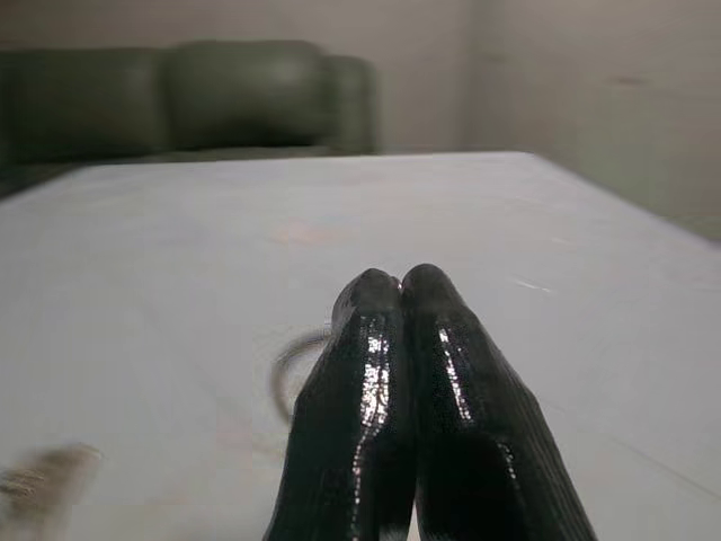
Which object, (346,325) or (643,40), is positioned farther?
(643,40)

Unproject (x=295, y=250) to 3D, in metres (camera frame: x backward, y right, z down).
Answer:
(-0.423, -0.058, -0.013)

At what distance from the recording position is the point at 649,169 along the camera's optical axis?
0.851 m

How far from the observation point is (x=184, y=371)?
0.842 ft

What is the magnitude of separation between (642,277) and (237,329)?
0.308 metres

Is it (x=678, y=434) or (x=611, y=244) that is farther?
(x=611, y=244)

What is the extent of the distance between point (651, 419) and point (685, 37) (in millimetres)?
866

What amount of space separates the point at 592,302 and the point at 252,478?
0.833ft

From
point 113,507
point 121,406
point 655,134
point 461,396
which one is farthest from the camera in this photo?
point 655,134

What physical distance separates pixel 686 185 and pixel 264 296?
2.676 ft

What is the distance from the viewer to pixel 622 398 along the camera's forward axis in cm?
22.6

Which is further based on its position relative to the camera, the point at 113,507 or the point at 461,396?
the point at 113,507

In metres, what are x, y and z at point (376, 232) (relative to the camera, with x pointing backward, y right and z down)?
(-0.464, 0.019, -0.032)

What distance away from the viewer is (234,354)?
0.886 ft

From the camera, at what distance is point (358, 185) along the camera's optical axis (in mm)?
837

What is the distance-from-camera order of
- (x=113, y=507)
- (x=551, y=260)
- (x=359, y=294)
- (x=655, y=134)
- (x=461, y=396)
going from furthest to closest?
(x=655, y=134) → (x=551, y=260) → (x=113, y=507) → (x=359, y=294) → (x=461, y=396)

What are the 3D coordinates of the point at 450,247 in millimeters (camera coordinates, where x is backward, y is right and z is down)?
(-424, 85, -16)

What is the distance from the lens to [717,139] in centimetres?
77.2

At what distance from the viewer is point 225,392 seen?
23.9 centimetres

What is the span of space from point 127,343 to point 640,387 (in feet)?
0.961

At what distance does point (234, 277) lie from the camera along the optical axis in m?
0.371

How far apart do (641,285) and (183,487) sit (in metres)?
0.334

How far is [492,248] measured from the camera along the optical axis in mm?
420
